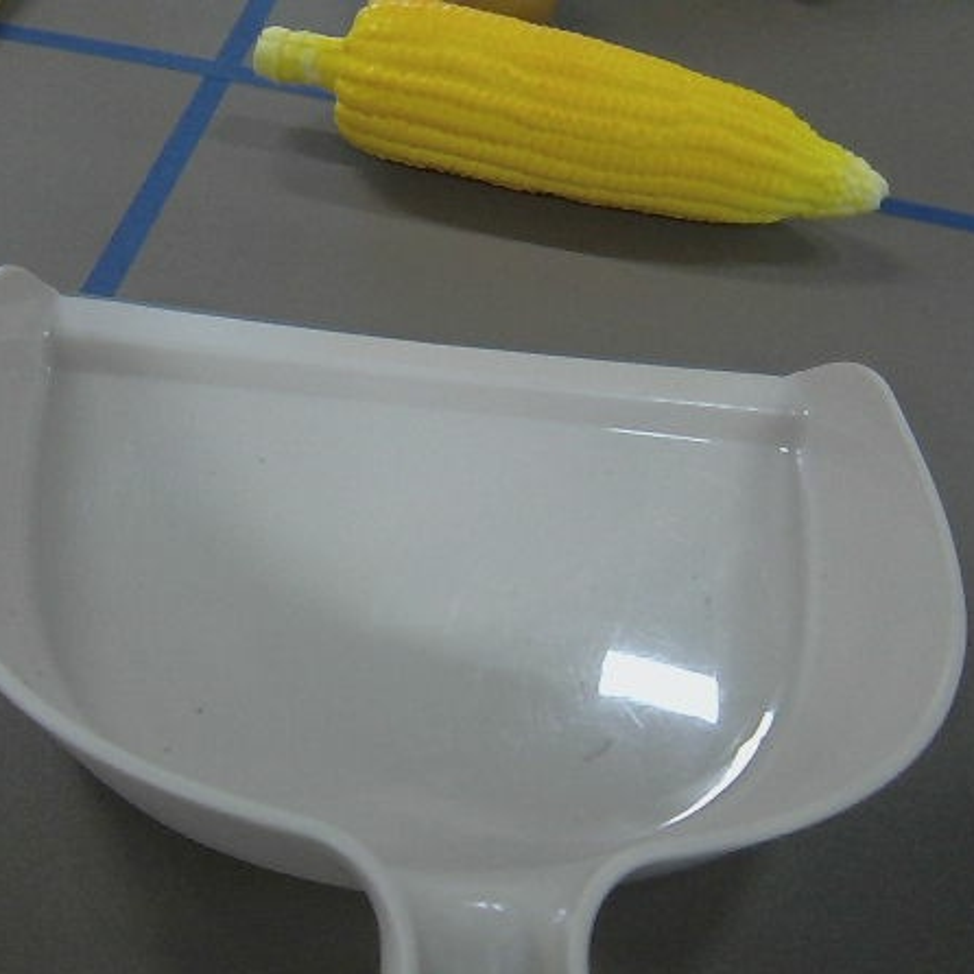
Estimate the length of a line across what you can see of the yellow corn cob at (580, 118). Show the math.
Real span ≈ 20.9 cm
Edge pixels: (259, 44), (884, 188)
Span in pixels = √((884 − 259)² + (188 − 44)²) = 641 px
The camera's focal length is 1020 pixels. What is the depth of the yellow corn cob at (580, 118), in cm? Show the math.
Depth = focal length × real span ÷ span in pixels = 1020 × 20.9 ÷ 641 = 33.3 cm
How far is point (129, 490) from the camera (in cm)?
25.7
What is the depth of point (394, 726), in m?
0.234
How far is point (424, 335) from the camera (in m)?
0.309
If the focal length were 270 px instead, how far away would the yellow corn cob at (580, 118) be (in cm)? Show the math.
Depth = focal length × real span ÷ span in pixels = 270 × 20.9 ÷ 641 = 8.8 cm
